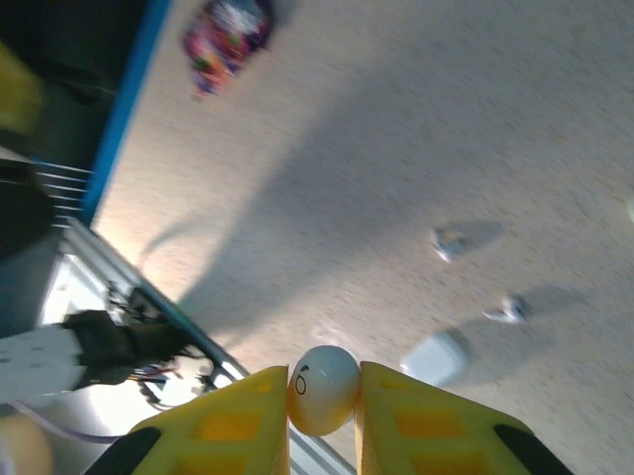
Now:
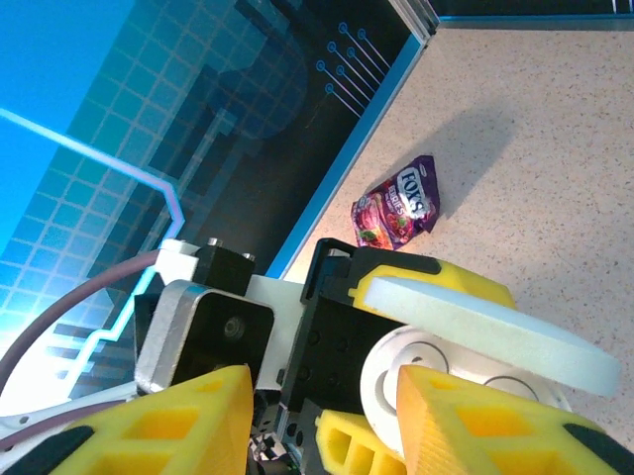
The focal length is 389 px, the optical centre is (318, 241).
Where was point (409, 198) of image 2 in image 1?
[239, 9]
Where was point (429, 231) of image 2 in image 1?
[266, 48]
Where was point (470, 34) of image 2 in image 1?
out of view
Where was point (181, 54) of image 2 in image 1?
out of view
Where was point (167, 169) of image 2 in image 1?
out of view
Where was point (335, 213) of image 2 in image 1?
[167, 50]
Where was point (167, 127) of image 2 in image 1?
out of view
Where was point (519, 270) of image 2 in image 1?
[357, 73]
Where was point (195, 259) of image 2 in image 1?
moved
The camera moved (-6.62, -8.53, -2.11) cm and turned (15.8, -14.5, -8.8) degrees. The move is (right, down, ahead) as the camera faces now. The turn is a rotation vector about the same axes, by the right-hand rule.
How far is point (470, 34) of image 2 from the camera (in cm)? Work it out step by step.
Same point in image 1: out of view, so can't triangulate
Estimated depth ≈ 63.6 cm
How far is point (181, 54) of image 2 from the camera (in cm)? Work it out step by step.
Same point in image 1: out of view, so can't triangulate
Estimated depth ≈ 54.9 cm
